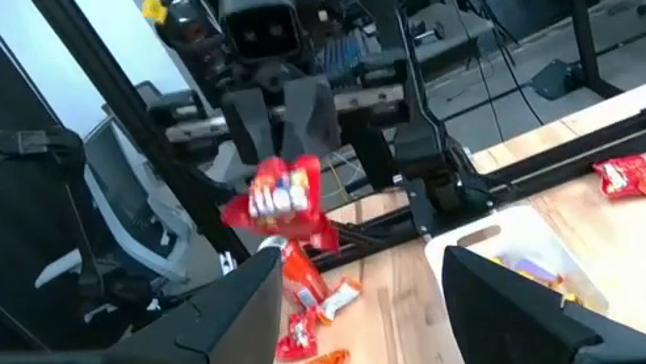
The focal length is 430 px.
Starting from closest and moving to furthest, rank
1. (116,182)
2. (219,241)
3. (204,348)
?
(204,348), (219,241), (116,182)

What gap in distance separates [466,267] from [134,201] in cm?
197.6

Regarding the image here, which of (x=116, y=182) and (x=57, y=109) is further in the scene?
(x=57, y=109)

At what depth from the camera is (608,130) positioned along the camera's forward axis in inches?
26.25

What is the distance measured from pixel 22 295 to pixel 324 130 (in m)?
2.273

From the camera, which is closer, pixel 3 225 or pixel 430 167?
pixel 430 167

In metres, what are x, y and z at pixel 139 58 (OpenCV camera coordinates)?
(-1.404, -0.946, 3.289)

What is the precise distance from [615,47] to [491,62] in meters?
0.876

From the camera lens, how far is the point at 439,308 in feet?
1.801

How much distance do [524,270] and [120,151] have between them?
1840mm

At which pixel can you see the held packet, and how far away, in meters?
[282,201], 0.238 meters

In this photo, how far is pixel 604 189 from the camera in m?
0.570

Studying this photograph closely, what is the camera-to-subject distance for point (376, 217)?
2.495ft

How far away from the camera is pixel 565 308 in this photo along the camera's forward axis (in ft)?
0.229

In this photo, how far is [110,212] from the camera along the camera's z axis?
1.680 m

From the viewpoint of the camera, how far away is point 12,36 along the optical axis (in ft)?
6.980

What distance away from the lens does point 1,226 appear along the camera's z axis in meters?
1.950

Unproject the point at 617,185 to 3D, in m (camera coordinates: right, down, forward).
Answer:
(0.397, 0.005, 0.563)
